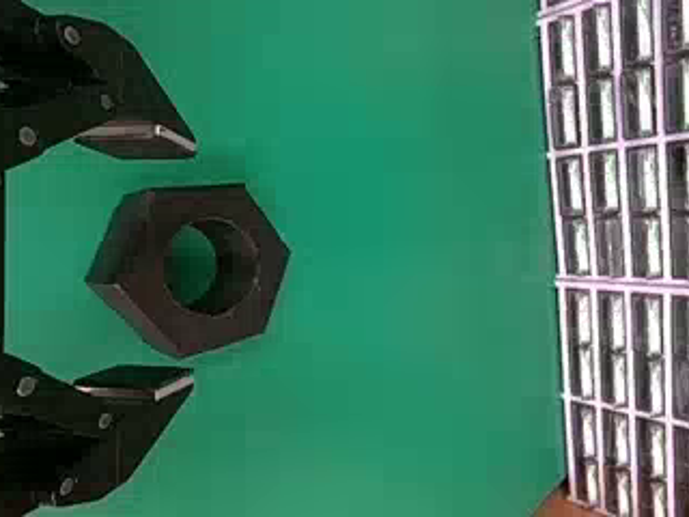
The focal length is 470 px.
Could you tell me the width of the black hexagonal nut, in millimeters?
92 millimeters

